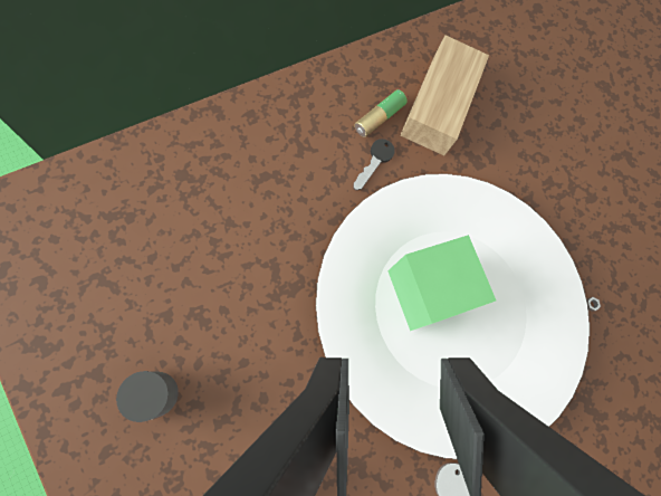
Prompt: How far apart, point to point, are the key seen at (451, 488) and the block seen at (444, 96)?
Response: Looks like 29.7 cm.

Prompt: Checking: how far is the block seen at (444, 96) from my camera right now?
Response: It's about 36.7 cm away.

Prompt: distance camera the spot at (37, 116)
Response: Maybe 66.1 cm.

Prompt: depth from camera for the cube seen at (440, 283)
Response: Depth: 29.6 cm.

